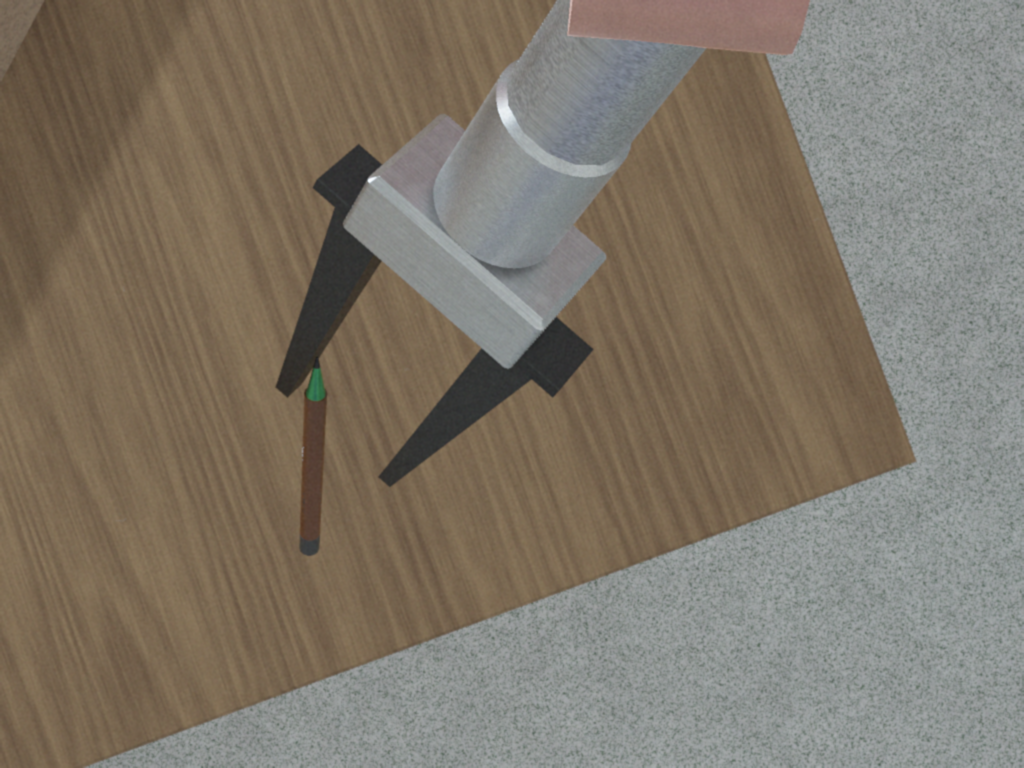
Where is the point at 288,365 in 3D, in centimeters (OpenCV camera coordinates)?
(-8.8, -0.7, 57.9)

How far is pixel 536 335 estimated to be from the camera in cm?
46.5

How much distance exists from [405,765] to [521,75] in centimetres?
126.3

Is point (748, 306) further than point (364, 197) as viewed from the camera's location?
Yes

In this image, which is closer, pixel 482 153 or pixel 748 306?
pixel 482 153

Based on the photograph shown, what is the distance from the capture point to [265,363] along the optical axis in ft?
2.43

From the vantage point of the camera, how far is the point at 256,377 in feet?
2.43

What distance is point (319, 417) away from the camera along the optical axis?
59.7 centimetres

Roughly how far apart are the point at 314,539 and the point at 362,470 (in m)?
0.08

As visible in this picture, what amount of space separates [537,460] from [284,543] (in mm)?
133

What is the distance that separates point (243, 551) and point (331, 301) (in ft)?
0.80

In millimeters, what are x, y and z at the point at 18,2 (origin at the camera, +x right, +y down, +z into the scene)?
(-240, -185, 716)

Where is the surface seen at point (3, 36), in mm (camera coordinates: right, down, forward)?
(-248, -170, 719)

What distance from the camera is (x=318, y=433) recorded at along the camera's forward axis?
0.60 m

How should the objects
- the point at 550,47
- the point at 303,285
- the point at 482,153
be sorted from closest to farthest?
the point at 550,47 < the point at 482,153 < the point at 303,285

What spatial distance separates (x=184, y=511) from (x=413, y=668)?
868mm

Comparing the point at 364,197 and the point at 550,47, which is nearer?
the point at 550,47

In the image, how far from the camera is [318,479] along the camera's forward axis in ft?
2.06

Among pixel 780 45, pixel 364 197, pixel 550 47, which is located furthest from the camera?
pixel 364 197

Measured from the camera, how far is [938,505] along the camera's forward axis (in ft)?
5.17

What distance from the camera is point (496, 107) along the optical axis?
42.2cm

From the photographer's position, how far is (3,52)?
728 millimetres

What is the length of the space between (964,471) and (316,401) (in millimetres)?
1138
